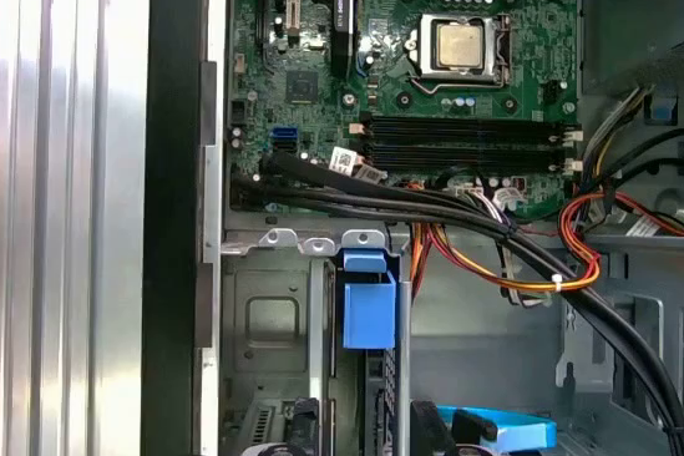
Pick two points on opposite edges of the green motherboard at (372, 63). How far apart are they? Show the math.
True size ≈ 24.3 cm
Opposite edges: (233, 60), (576, 68)
Apparent size = √((576 − 233)² + (68 − 60)²) = 343 px
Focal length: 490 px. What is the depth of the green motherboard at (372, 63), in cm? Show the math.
Distance = focal length × true size / apparent size = 490 × 24.3 / 343 = 34.7 cm
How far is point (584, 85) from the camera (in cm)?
35.7
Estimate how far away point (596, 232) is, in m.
0.337
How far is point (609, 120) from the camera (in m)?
0.345
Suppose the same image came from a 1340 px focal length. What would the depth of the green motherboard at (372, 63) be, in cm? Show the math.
Distance = focal length × true size / apparent size = 1340 × 24.3 / 343 = 94.9 cm
